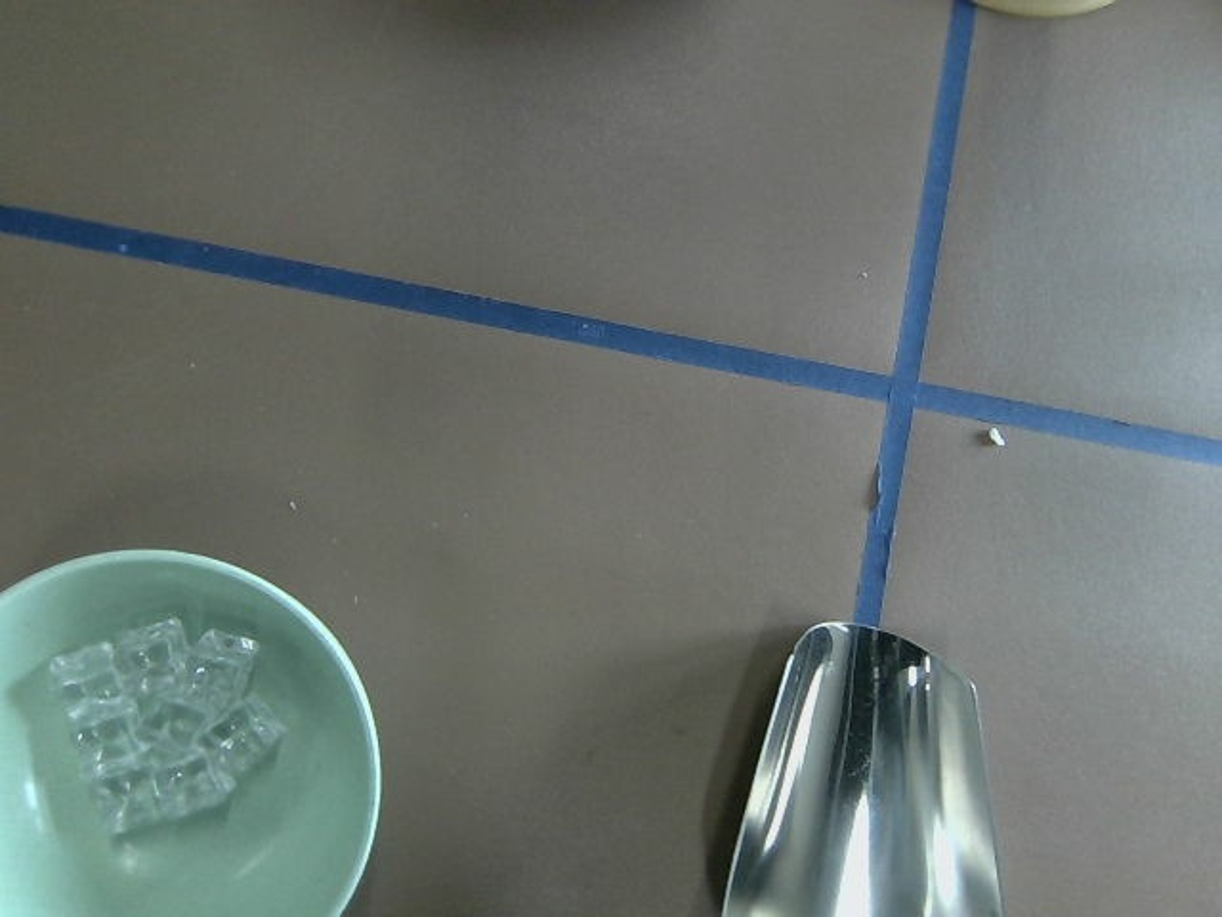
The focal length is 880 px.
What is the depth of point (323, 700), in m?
0.305
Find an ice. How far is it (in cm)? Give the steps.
Location: (239, 740)
Edges: (215, 761), (270, 712)
Span in the image = sqrt((270 - 215)**2 + (761 - 712)**2) = 74 px
Physical span ~ 2.4 cm
Distance = focal length * physical span / span in the image = 880 * 2.4 / 74 = 28.5 cm
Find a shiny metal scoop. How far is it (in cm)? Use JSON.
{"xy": [867, 822], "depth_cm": 30.3}
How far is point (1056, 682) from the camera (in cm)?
33.6
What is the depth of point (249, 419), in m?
0.312
